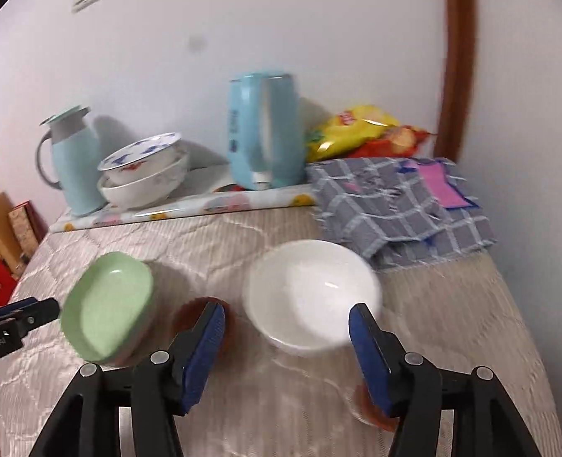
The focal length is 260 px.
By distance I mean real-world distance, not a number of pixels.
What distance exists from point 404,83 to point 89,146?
69.9 centimetres

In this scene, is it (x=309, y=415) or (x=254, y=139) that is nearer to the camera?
(x=309, y=415)

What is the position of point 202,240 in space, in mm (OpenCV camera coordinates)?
(-118, 17, 374)

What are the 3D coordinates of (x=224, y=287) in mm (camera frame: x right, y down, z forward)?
(-70, 72, 306)

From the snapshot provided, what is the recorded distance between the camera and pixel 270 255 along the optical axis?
0.259 meters

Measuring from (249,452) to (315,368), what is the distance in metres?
0.106

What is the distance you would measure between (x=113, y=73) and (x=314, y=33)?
1.441 feet

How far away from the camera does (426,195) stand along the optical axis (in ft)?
1.125

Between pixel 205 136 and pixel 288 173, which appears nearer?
pixel 288 173

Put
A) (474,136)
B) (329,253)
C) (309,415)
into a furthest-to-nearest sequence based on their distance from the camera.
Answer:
(474,136) > (329,253) > (309,415)

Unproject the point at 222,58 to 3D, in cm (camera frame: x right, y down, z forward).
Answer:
(-11.9, -34.5, 42.6)

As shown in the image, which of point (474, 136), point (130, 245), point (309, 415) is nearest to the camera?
point (309, 415)

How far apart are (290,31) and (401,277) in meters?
0.483

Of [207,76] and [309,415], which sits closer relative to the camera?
[309,415]

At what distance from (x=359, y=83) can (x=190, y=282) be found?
49.9cm

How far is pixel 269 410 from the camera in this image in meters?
0.192

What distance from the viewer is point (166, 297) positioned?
29.7 centimetres

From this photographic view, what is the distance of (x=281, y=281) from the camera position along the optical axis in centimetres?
26.4

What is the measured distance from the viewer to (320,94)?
1.593 ft

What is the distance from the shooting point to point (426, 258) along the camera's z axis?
313 millimetres

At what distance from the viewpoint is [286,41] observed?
16.24 inches

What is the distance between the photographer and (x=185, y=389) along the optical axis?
6.2cm

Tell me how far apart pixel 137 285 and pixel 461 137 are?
0.704 metres
